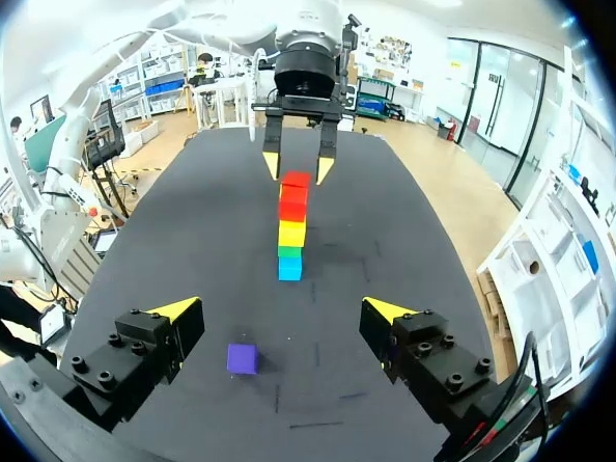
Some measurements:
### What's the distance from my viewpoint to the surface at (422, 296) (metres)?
Maybe 0.30 metres.

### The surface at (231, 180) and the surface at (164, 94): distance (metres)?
Around 4.52 metres.

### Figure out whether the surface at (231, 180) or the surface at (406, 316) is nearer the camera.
Going with the surface at (406, 316).

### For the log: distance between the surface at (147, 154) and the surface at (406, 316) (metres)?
About 3.11 metres.

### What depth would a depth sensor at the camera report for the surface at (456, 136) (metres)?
The camera is 3.42 metres from the surface at (456, 136).

